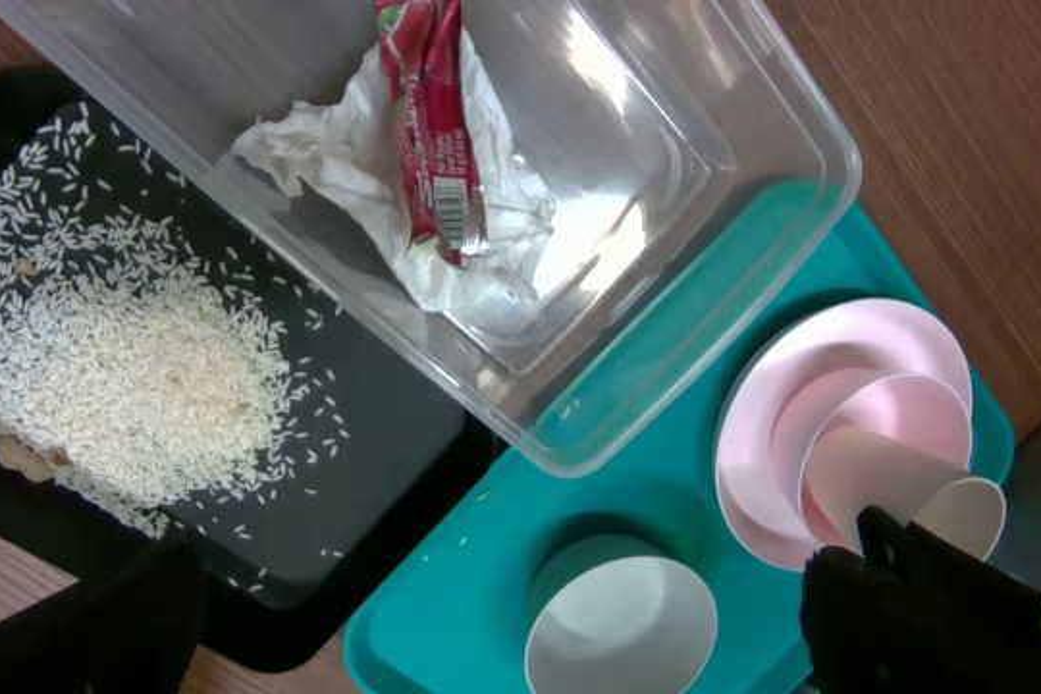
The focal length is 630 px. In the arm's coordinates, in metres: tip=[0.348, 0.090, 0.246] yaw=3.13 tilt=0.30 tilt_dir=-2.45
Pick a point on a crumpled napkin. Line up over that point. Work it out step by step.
Crumpled napkin: at (351, 157)
Where the gripper would land: (401, 303)
Offset right in the image ≈ -0.021 m
Offset up in the image ≈ 0.066 m
Image right, in the arm's axes = (cos(yaw), sin(yaw)) = (cos(3.13), sin(3.13)) = (-1.000, 0.012)
Image up, in the arm's axes = (-sin(yaw), cos(yaw)) = (-0.012, -1.000)
Move = offset right · image right + offset up · image up = -0.021 · (-1.000, 0.012) + 0.066 · (-0.012, -1.000) = (0.020, -0.066) m
Target = tip + move = (0.348, 0.090) + (0.020, -0.066) = (0.368, 0.024) m
Distance to move = √(0.020² + (-0.066)²) = 0.069 m
Lined up before moving (within 0.02 m)? 0.069 ≥ 0.02, so no
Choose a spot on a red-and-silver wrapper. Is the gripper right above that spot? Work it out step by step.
Red-and-silver wrapper: at (428, 133)
Where the gripper would land: (401, 303)
Offset right in the image ≈ 0.013 m
Offset up in the image ≈ 0.077 m
Image right, in the arm's axes = (cos(yaw), sin(yaw)) = (cos(3.13), sin(3.13)) = (-1.000, 0.012)
Image up, in the arm's axes = (-sin(yaw), cos(yaw)) = (-0.012, -1.000)
Move = offset right · image right + offset up · image up = 0.013 · (-1.000, 0.012) + 0.077 · (-0.012, -1.000) = (-0.014, -0.077) m
Target = tip + move = (0.348, 0.090) + (-0.014, -0.077) = (0.334, 0.013) m
Distance to move = √((-0.014)² + (-0.077)²) = 0.078 m
Lined up (within 0.02 m)? 0.078 ≥ 0.02, so no
